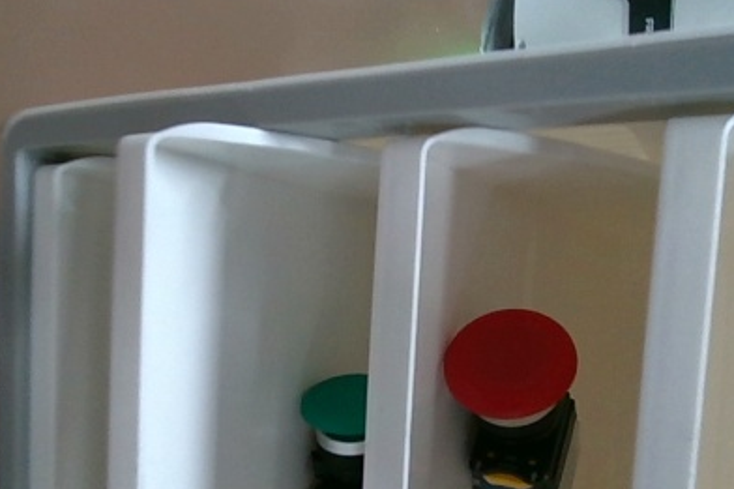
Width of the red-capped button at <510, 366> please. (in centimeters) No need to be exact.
4
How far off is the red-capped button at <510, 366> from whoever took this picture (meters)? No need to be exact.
0.21
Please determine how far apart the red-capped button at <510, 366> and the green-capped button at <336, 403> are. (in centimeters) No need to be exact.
8
